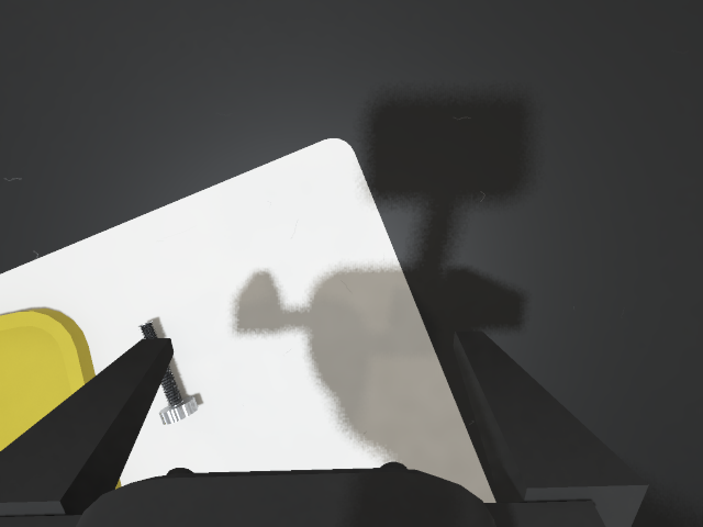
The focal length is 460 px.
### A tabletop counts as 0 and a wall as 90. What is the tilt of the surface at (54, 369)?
0°

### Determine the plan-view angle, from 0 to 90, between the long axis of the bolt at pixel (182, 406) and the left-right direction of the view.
70°

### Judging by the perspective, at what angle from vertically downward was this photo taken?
2°

